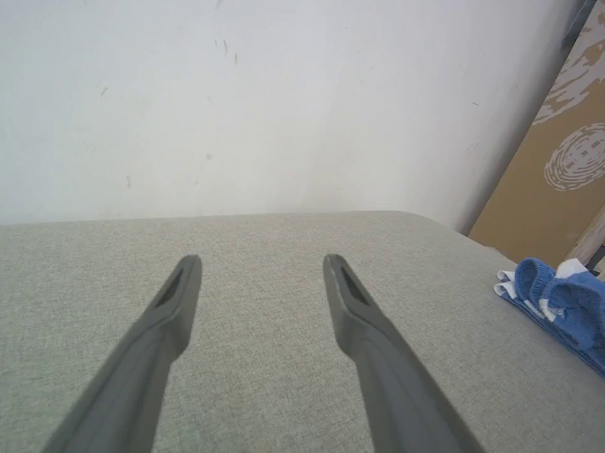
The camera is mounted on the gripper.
Operator: How far is the spot at pixel (x=54, y=215) from the spot at pixel (x=121, y=180)? Answer in inches. Use a full sentence.
Robot: Measured in 3D, the distance from the spot at pixel (x=54, y=215) to the spot at pixel (x=121, y=180) is 4.3 inches.
Operator: does the camera sit more than 7 inches from the spot at pixel (x=54, y=215)
Robot: Yes
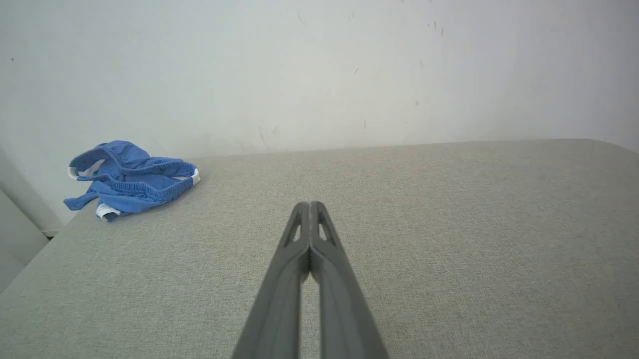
Operator: How far is the spot at pixel (x=388, y=305) from the spot at pixel (x=117, y=218)? Answer in inches. Use a full sentence.
Robot: Measured in 3D, the distance from the spot at pixel (x=388, y=305) to the spot at pixel (x=117, y=218) is 14.9 inches.
Operator: does the camera sit more than 4 inches from the spot at pixel (x=388, y=305)
Robot: Yes
